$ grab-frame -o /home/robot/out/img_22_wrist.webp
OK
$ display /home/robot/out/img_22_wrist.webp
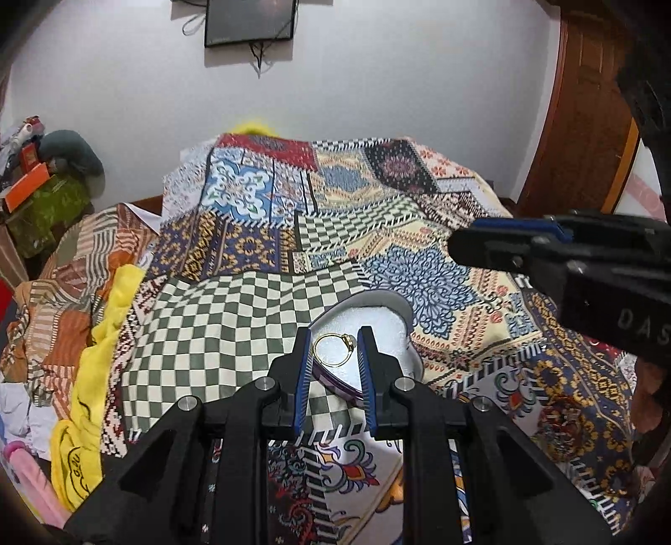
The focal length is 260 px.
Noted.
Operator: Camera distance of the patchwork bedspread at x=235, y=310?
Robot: About 0.24 meters
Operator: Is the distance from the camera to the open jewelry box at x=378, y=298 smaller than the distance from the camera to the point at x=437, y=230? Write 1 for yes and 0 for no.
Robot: 1
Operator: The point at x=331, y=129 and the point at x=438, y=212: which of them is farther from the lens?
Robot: The point at x=331, y=129
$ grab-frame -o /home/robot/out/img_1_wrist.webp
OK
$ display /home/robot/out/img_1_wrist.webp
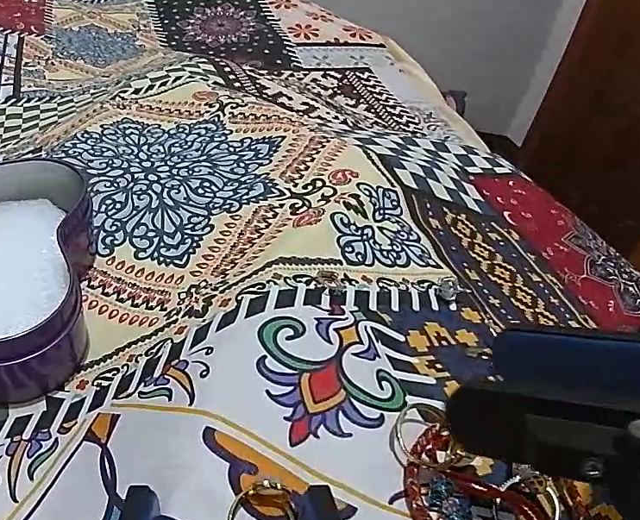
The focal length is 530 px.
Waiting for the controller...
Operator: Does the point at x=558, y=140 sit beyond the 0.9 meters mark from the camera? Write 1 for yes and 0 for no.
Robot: 1
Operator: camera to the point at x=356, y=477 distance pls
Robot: About 0.13 meters
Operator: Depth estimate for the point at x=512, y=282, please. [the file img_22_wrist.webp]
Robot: About 0.25 meters
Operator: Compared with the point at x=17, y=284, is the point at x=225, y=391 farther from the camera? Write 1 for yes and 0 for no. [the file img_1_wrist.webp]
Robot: 0
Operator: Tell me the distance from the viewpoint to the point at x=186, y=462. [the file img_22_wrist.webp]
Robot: About 0.04 meters
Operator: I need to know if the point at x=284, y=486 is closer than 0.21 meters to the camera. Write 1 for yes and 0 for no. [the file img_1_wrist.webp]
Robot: 1
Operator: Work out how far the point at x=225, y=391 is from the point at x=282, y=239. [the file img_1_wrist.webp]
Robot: About 0.08 meters
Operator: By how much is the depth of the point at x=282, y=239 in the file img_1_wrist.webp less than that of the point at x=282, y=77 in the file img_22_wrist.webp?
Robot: 0.74 meters
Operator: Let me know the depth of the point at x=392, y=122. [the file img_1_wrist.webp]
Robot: About 0.55 meters
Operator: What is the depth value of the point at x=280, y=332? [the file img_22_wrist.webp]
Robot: About 0.23 meters
